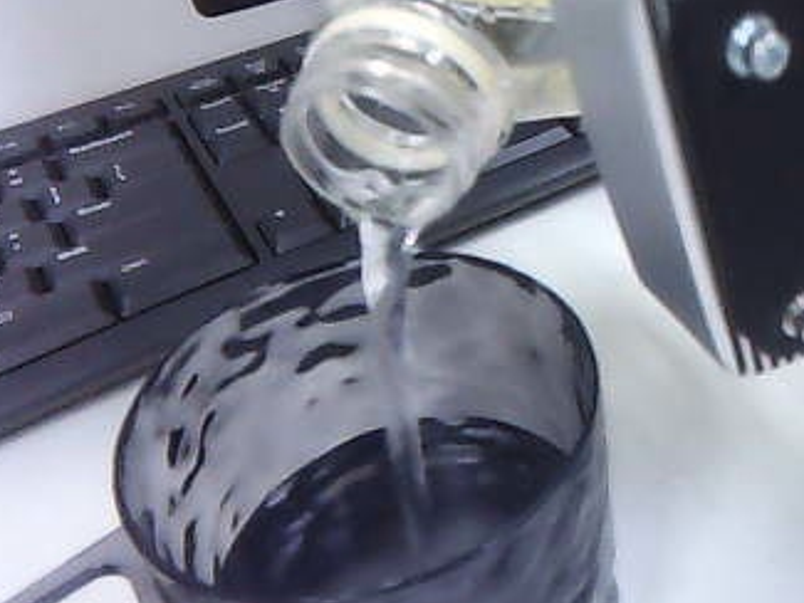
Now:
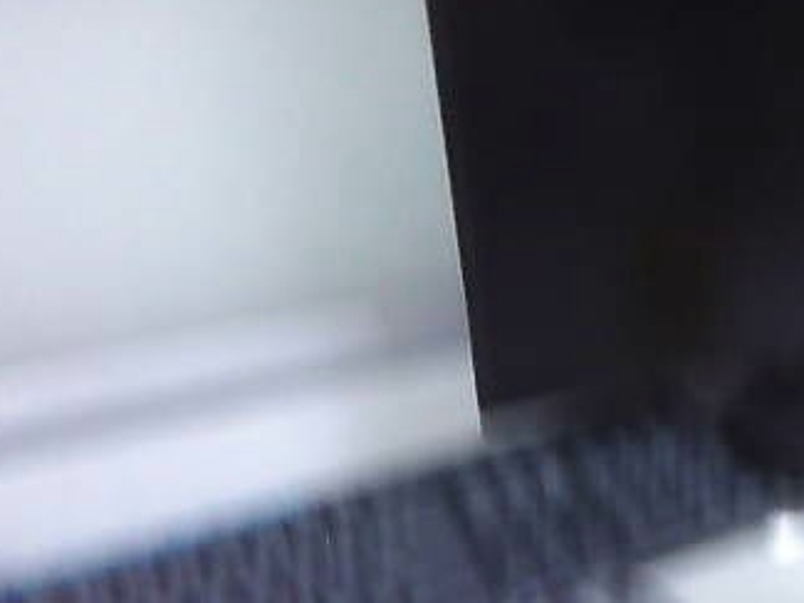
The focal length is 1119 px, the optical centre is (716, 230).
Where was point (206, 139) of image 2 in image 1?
out of view
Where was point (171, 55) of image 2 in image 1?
out of view
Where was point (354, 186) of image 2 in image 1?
out of view
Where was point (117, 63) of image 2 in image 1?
out of view
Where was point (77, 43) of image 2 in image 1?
out of view
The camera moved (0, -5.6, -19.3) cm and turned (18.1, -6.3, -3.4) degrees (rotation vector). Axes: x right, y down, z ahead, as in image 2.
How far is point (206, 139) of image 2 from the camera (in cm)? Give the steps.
Match in image 1: out of view, so can't triangulate
Depth by eye ≈ 54.5 cm
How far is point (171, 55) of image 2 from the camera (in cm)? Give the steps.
Match in image 1: out of view, so can't triangulate
Depth by eye ≈ 52.6 cm
